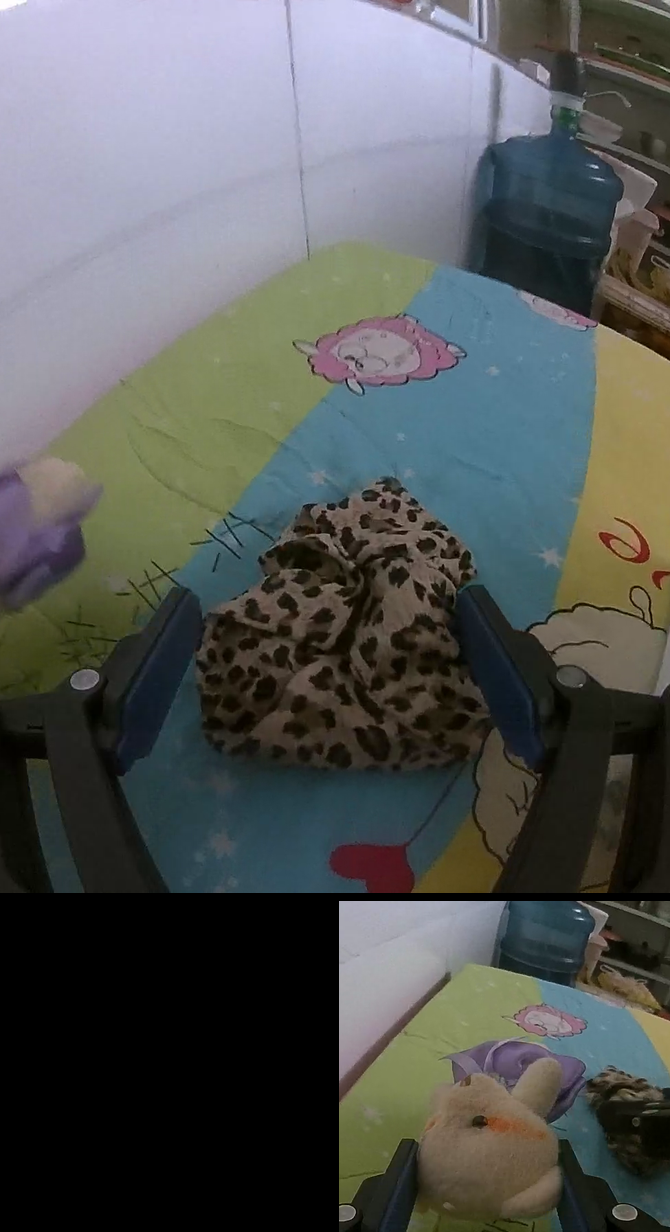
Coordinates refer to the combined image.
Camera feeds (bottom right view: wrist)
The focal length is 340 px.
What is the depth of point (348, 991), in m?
0.20
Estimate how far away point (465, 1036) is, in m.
0.28
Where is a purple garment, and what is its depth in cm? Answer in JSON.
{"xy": [521, 1069], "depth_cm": 13.8}
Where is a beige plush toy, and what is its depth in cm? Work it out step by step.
Position in the image: (483, 1140)
Edge pixels: (420, 1138), (557, 1139)
Span in the image = sqrt((557 - 420)**2 + (1139 - 1138)**2) = 137 px
Real span ~ 4.4 cm
Distance = focal length * real span / span in the image = 340 * 4.4 / 137 = 10.9 cm
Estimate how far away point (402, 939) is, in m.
0.26
